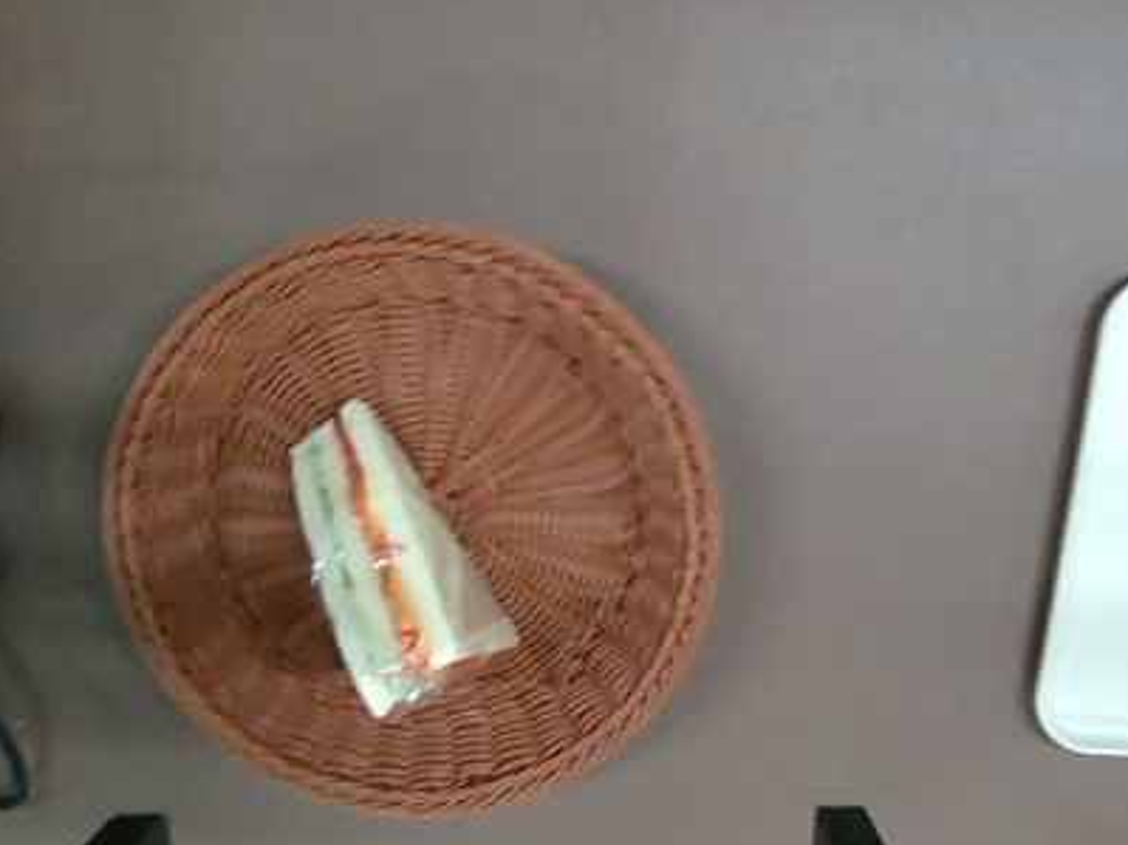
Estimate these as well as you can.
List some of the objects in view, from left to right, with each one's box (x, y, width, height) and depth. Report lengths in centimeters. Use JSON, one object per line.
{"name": "brown wicker basket", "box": [105, 223, 616, 591], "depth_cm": 55.2}
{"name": "wrapped sandwich", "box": [291, 398, 226, 320], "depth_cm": 47.2}

